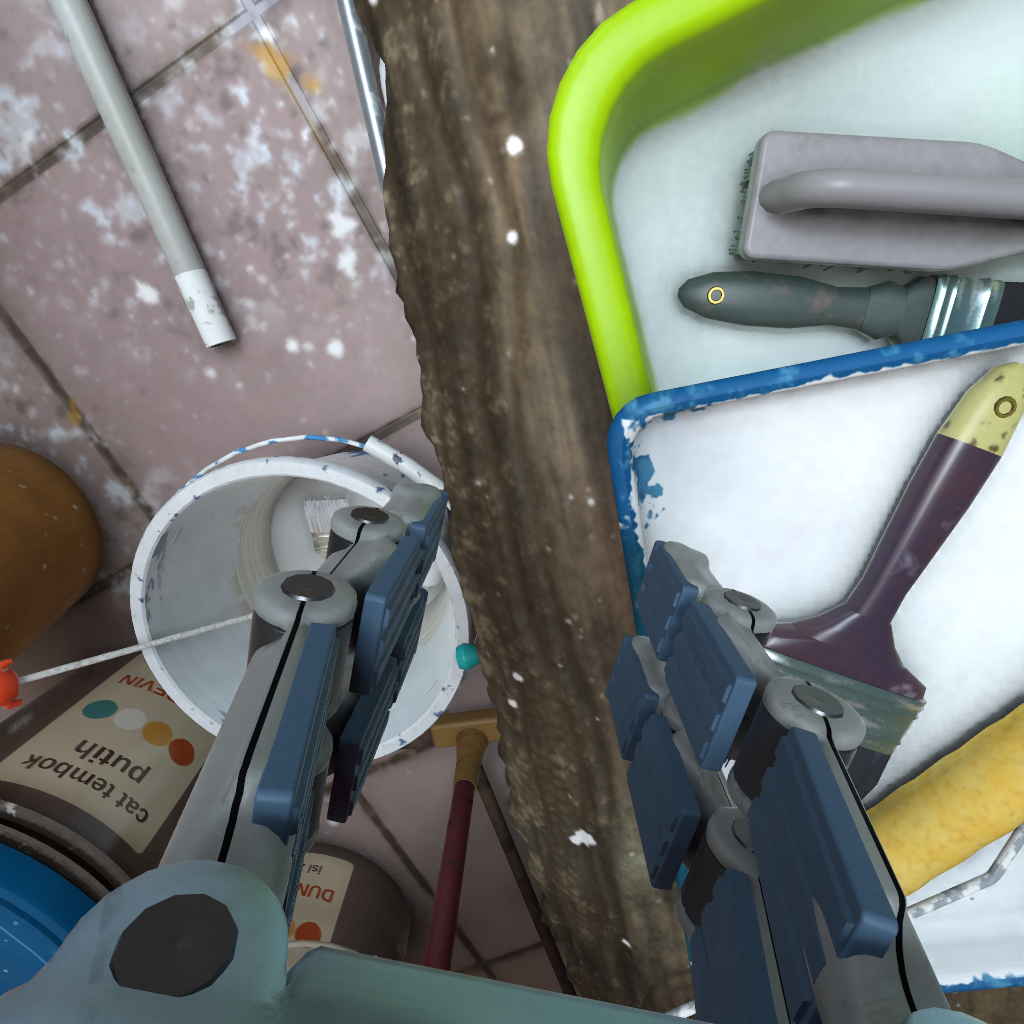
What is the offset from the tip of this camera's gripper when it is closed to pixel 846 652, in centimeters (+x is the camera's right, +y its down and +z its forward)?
(15.1, 3.7, 14.1)

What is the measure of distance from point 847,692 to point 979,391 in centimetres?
14.4

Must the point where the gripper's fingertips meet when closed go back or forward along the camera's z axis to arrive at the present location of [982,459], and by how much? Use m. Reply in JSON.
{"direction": "forward", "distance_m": 0.112}

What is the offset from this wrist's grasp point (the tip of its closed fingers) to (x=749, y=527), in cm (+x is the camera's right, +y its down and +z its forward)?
(10.6, -2.1, 14.2)

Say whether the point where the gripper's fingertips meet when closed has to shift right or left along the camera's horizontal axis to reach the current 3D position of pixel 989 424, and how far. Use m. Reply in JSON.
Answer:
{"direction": "right", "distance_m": 0.191}

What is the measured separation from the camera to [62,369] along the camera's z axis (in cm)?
70.7

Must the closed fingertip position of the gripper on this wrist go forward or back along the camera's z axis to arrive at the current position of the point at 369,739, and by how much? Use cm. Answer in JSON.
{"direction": "back", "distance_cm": 3.4}

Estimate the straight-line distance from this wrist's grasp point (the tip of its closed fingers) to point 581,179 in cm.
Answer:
19.4

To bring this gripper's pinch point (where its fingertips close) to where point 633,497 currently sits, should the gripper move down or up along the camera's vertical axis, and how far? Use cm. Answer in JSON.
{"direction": "up", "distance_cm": 3.5}

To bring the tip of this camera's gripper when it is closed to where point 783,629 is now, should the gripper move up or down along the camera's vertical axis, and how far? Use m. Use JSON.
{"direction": "down", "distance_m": 0.026}

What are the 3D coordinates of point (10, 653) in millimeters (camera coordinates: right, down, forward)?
(-512, 145, 633)

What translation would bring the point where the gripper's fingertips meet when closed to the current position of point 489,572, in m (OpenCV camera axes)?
(-0.020, 0.014, 0.287)

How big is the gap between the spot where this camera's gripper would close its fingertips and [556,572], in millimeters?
250

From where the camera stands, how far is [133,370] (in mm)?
704

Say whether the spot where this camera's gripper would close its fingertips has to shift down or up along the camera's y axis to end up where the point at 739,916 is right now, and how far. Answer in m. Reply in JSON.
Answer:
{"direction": "down", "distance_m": 0.031}

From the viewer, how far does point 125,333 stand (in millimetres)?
691

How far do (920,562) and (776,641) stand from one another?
0.230 ft

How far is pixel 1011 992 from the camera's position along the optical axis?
48.8cm

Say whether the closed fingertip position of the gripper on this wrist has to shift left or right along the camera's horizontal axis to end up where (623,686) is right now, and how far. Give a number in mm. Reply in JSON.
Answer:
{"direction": "right", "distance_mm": 24}
